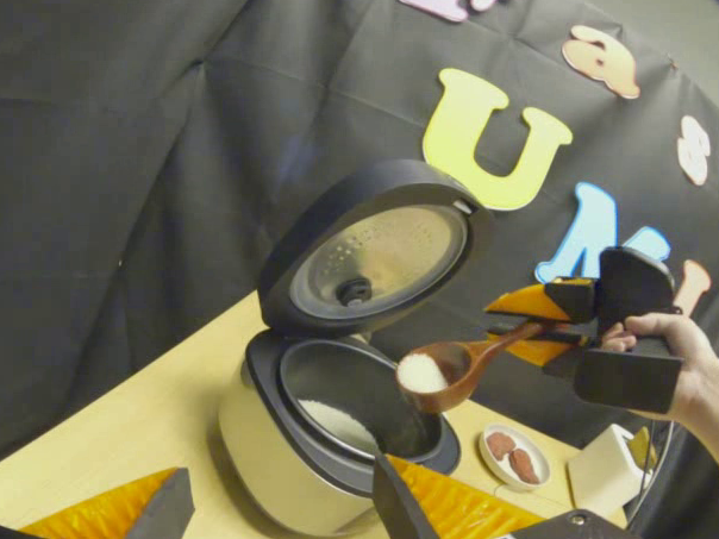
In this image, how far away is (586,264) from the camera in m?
0.890

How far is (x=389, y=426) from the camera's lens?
1.588 ft

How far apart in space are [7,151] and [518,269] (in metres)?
1.109

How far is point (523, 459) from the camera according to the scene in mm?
685

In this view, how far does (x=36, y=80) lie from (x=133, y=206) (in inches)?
16.28

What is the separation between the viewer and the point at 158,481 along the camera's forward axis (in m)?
0.108

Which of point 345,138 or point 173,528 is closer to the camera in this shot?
point 173,528

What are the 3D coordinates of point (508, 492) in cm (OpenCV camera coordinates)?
(32.0, 47.1, 58.0)

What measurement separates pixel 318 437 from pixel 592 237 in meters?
0.912

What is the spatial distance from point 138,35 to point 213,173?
41.8cm

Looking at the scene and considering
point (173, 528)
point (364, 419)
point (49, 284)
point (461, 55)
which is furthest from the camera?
point (461, 55)

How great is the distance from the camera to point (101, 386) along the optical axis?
0.839 metres

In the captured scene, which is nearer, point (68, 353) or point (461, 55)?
point (68, 353)

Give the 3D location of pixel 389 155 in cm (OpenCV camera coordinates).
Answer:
(8.0, -30.2, 85.6)

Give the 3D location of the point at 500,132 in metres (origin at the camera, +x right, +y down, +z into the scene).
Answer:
(0.360, -0.376, 0.837)

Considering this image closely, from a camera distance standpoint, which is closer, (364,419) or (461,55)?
(364,419)

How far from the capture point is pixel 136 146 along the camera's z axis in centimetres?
66.5

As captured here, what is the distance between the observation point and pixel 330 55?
800 mm

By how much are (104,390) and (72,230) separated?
575 millimetres

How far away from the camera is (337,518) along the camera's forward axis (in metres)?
0.284

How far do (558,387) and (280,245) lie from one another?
39.14 inches

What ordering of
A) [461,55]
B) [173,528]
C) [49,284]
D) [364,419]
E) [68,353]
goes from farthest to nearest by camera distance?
[461,55], [68,353], [49,284], [364,419], [173,528]

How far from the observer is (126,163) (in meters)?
0.661
